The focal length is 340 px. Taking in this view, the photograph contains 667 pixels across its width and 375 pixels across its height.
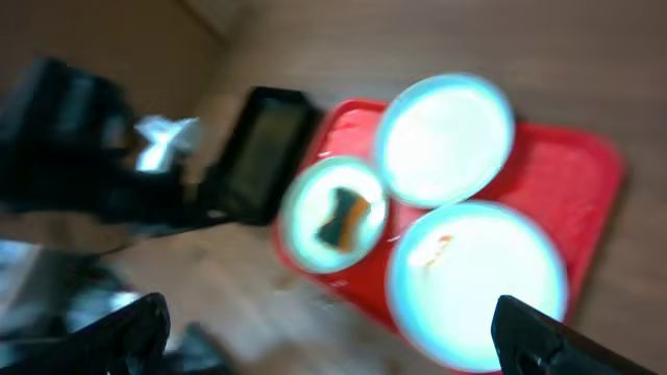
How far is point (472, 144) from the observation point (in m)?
0.44

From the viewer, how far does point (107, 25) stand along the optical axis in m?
0.74

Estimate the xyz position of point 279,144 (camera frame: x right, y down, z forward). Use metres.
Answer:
(-0.097, -0.080, 0.650)

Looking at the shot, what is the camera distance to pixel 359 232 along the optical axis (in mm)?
496

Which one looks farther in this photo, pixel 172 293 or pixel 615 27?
pixel 172 293

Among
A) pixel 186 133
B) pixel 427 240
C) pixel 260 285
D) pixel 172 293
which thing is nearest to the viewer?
pixel 186 133

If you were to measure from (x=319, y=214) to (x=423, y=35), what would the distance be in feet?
1.11

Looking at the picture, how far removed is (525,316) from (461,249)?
356 mm

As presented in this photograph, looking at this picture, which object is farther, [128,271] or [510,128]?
[128,271]

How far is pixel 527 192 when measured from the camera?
0.39 metres

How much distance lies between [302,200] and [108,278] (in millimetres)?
598

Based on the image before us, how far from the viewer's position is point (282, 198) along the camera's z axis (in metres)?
0.60

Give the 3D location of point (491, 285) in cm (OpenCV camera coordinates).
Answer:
(18.4, 11.4, 38.4)

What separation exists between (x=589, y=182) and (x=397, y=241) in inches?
8.97

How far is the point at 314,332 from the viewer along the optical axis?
19.14 inches

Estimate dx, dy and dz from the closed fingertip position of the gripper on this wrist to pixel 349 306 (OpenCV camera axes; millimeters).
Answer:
(27, 133, 376)

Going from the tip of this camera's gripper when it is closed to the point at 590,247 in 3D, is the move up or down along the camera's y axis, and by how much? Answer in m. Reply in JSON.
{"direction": "down", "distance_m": 0.029}

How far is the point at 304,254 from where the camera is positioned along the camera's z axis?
53.3cm

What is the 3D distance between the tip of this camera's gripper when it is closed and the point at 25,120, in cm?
29.9

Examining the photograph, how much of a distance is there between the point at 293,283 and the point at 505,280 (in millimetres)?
303

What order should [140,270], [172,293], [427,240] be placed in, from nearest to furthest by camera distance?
[427,240] < [172,293] < [140,270]

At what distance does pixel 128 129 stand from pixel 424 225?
13.81 inches

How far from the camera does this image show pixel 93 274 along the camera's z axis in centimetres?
87.7

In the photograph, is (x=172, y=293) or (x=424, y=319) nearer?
(x=424, y=319)

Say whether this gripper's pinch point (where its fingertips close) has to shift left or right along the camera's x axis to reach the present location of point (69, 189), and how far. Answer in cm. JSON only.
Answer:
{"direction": "left", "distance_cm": 22.2}

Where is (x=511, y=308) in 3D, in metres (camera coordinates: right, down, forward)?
(0.046, 0.031, 0.086)

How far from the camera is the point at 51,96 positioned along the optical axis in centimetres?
26.9
